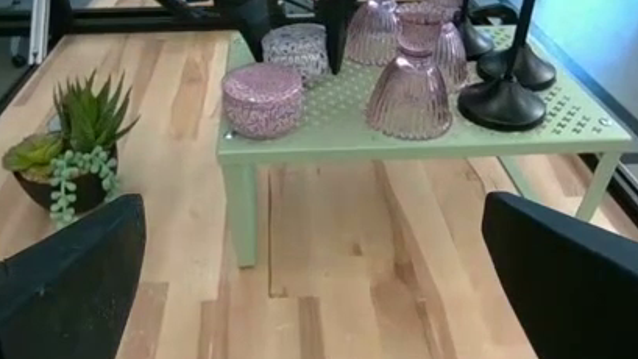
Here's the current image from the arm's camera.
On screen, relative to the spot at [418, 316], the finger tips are higher.
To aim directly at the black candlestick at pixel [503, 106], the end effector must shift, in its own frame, down.
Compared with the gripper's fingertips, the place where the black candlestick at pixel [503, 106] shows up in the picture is higher.
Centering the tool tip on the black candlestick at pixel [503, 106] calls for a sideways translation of 16.6 cm to the right.
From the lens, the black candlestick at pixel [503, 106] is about 39.8 cm away.
